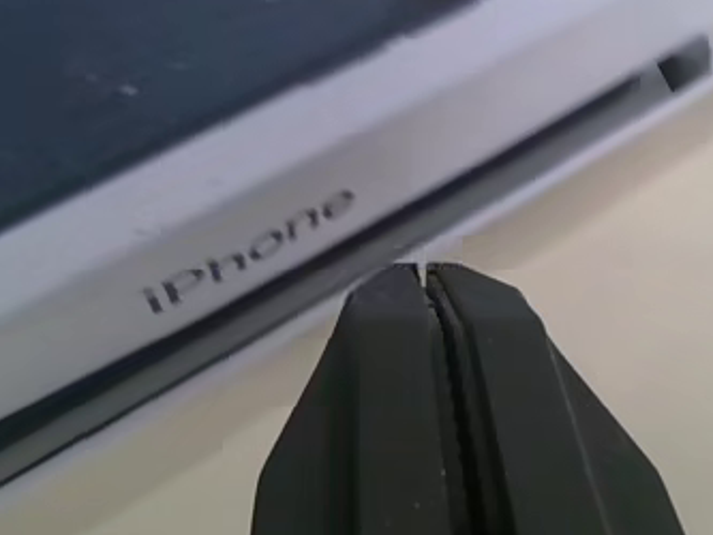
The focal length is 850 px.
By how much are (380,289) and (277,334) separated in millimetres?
53

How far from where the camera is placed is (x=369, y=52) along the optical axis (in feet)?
0.36

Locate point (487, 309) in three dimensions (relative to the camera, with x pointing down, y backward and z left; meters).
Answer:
(0.004, -0.079, -0.012)

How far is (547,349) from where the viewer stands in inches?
2.94

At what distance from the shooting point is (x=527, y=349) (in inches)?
2.93

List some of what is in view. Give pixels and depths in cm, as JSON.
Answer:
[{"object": "white box", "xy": [651, 97], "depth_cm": 15.6}]

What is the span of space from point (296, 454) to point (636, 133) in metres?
0.11

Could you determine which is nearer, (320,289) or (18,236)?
(18,236)

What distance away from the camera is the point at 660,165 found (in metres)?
0.15

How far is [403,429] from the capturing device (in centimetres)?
6.7

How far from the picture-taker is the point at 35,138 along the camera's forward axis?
0.331 feet

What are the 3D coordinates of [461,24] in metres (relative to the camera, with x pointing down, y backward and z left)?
(-0.032, -0.112, -0.014)

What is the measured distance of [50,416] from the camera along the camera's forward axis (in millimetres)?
125

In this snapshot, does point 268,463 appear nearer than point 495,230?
Yes

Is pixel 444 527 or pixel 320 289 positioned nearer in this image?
pixel 444 527

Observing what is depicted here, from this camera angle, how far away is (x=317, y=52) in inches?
4.23

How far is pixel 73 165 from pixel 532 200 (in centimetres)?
7.9
